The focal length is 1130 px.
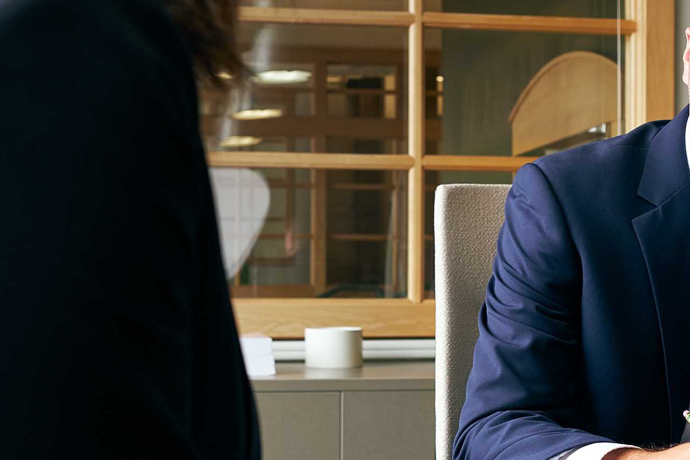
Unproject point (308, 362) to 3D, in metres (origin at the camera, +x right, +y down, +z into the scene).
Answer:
(-0.10, 0.36, 3.11)

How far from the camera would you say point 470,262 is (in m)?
1.75

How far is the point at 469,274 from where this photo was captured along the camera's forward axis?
1743mm

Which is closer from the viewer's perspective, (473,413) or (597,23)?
(473,413)

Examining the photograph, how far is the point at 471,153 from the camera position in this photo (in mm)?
3395

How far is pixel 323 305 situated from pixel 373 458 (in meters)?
0.60

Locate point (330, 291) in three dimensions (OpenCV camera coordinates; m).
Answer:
(-0.04, 0.18, 3.38)

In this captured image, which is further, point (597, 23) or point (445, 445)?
point (597, 23)

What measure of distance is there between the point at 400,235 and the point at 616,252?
1.82m

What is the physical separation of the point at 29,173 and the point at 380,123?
9.64ft

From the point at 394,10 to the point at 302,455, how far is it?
4.43ft

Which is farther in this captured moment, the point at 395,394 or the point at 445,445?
the point at 395,394

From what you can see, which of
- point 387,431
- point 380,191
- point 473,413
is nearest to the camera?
point 473,413

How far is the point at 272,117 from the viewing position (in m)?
3.35

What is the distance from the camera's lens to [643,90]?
11.1 feet

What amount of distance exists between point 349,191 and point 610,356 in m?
1.89

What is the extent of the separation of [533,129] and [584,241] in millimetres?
1879

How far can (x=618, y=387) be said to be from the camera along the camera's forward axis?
1.55 meters

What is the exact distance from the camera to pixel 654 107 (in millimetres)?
3376

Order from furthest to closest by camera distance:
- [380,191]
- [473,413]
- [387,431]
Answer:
[380,191]
[387,431]
[473,413]

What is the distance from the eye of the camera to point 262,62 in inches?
133

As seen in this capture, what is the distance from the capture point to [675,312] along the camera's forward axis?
1.55m

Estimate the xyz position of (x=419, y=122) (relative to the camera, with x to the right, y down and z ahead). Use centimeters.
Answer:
(22, -32, 335)
